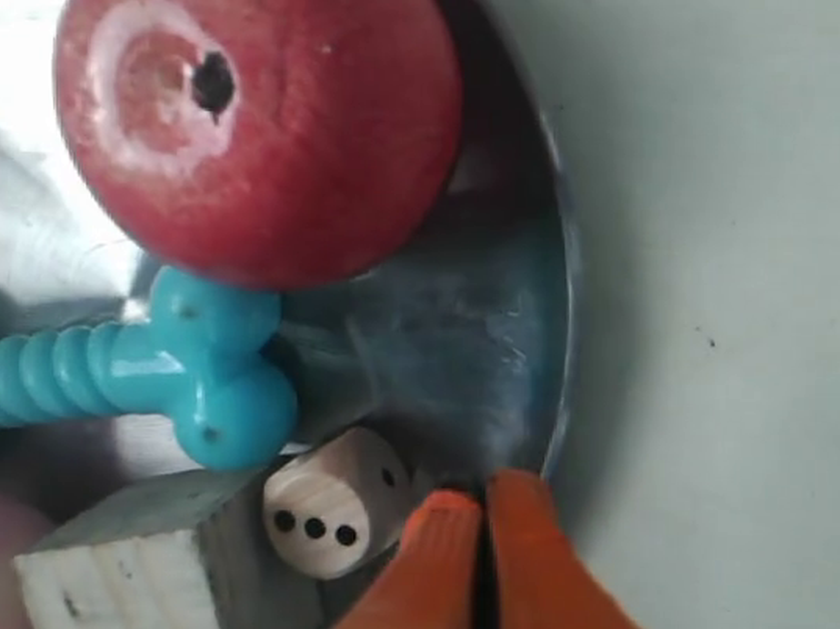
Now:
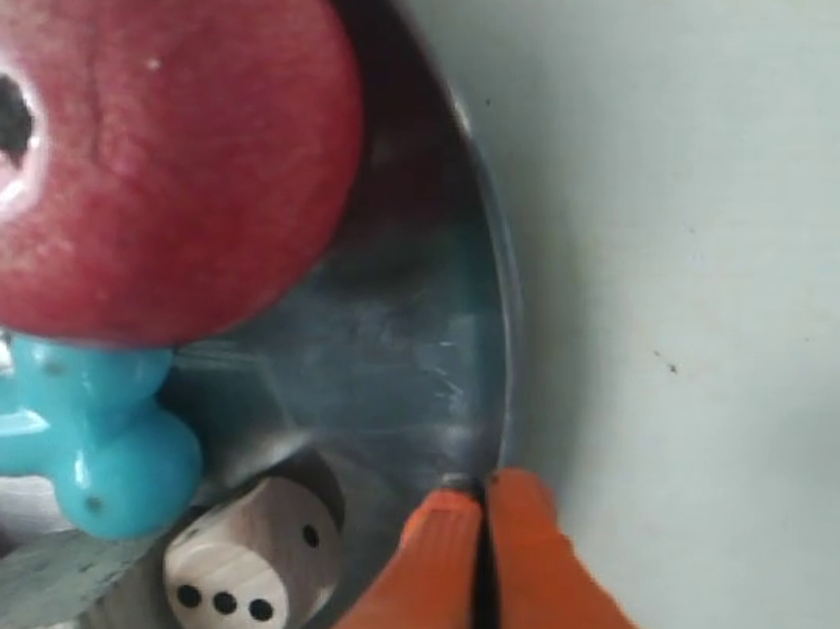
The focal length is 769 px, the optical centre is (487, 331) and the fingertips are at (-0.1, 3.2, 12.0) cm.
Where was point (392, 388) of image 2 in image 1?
[465, 352]
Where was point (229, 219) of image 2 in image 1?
[366, 178]
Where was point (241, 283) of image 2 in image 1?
[367, 233]
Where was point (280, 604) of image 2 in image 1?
[363, 531]
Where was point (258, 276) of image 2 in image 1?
[381, 228]
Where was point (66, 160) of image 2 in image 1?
[255, 119]
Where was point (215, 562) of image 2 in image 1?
[309, 490]
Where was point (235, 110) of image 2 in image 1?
[379, 90]
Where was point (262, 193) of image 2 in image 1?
[390, 159]
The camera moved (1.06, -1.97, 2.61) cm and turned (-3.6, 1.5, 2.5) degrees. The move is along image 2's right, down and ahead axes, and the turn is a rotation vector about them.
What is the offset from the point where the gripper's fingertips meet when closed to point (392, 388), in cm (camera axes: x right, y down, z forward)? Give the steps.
Same point in image 1: (465, 352)
Lens distortion: small
With the camera's turn undone = (465, 352) rotated by (3.6, -1.5, -2.5) degrees = (445, 305)
Disparity in y = 305 - 388 = -83 px
Pixels from centre = 305 - 331 = -26 px
Depth = (focal length · move down - pixels from centre · move ahead) / disparity = (769 · (-1.97) - (-26) · 2.61) / (-83) = (-1514.93 - (-67.86)) / (-83) = -1447.07 / (-83) = 17.4 cm
Right of the camera = (x - centre x) · depth / focal length = (392 - 487) · 17.4 / 769 = -2.1 cm
Down from the camera = (y - centre y) · depth / focal length = (388 - 331) · 17.4 / 769 = 1.3 cm
From the fingertips = (right, down, depth) - fingertips = (-2.1, 1.3, 17.4) - (-0.1, 3.2, 12.0) = (-2.0, -1.9, 5.4) cm
If I closed now, would that point be between the fingertips? no
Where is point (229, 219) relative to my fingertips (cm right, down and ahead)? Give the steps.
Same point in image 1: (366, 178)
Lens distortion: small
With the camera's turn undone = (366, 178) rotated by (3.6, -1.5, -2.5) degrees = (336, 132)
Disparity in x = 336 - 229 = 107 px
Pixels from centre = 336 - 487 = -151 px
Depth = (focal length · move right - pixels from centre · move ahead) / disparity = (769 · 1.06 - (-151) · 2.61) / 107 = (815.14 - (-394.11)) / 107 = 1209.25 / 107 = 11.3 cm
Right of the camera = (x - centre x) · depth / focal length = (229 - 487) · 11.3 / 769 = -3.8 cm
Down from the camera = (y - centre y) · depth / focal length = (219 - 331) · 11.3 / 769 = -1.6 cm
From the fingertips = (right, down, depth) - fingertips = (-3.8, -1.6, 11.3) - (-0.1, 3.2, 12.0) = (-3.7, -4.8, -0.7) cm
If I closed now, would that point be between the fingertips? no
